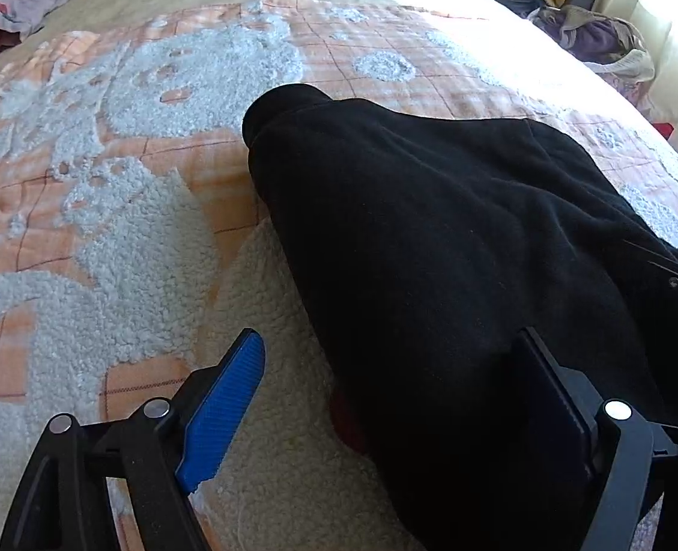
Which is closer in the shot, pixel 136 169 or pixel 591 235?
pixel 591 235

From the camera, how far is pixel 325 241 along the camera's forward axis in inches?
5.29

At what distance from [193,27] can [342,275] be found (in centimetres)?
39.1

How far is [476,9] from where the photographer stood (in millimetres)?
499

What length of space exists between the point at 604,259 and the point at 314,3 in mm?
486

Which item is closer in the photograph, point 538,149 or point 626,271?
point 626,271

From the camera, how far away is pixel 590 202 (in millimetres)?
158

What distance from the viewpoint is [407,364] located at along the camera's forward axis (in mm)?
109

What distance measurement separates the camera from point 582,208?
0.520ft

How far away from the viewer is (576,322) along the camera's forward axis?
0.124 meters

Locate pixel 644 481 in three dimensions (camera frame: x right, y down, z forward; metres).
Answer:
(0.053, 0.040, 0.042)

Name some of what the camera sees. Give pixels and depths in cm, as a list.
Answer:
- black fleece garment [446,230]: 13.5 cm

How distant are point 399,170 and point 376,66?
22.5 centimetres

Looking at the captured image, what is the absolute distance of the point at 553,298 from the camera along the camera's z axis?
12.8 centimetres

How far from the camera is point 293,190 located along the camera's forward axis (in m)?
0.148

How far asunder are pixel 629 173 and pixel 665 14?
1.470 metres

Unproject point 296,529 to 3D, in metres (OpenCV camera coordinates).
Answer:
(-0.019, 0.097, 0.118)

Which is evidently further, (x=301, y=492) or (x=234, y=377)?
(x=301, y=492)
